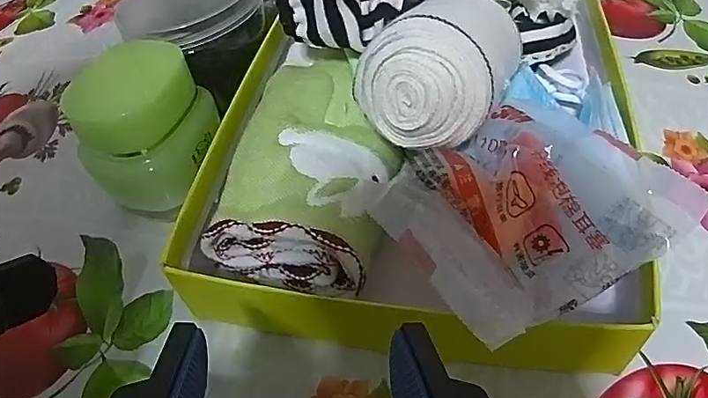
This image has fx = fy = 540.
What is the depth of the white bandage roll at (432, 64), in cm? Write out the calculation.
Physical size ≈ 4.0 cm
Edge pixels: (385, 28), (491, 109)
Apparent size = √((491 − 385)² + (109 − 28)²) = 133 px
Depth = focal length × physical size / apparent size = 540 × 4.0 / 133 = 16.2 cm
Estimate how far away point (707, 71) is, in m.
0.22
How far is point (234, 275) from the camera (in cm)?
17.4
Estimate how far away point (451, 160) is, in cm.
15.2
